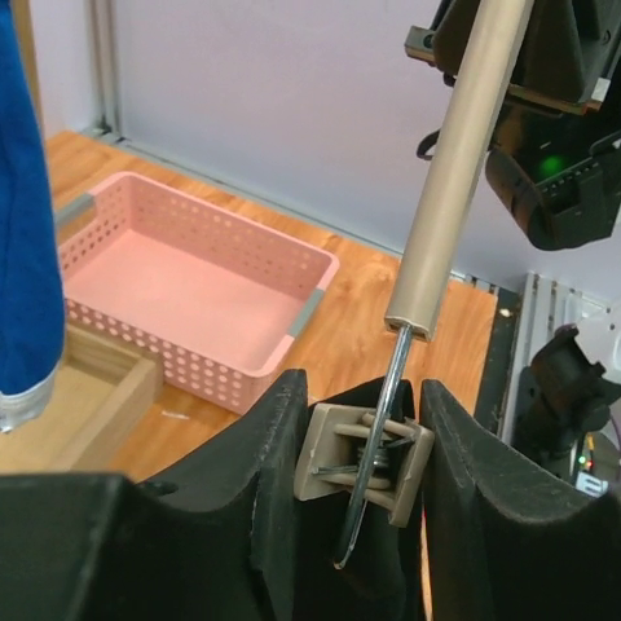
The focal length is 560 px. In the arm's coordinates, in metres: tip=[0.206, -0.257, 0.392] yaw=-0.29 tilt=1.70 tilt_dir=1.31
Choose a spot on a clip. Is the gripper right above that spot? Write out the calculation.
Clip: pixel (339, 423)
Where the gripper would land: (372, 385)
Error right in the image ≈ -0.009 m
Error up in the image ≈ -0.022 m
Image right, in the arm's axes = (cos(yaw), sin(yaw)) = (cos(-0.29), sin(-0.29)) = (0.958, -0.286)
Image up, in the arm's axes = (-sin(yaw), cos(yaw)) = (0.286, 0.958)
Move = error right · image right + error up · image up = -0.009 · (0.958, -0.286) + (-0.022) · (0.286, 0.958) = (-0.015, -0.019) m
New position = tip + move = (0.206, -0.257) + (-0.015, -0.019) = (0.191, -0.276) m
Length of the move = √((-0.015)² + (-0.019)²) = 0.024 m
Lined up (within 0.02 m)? 0.024 ≥ 0.02, so no
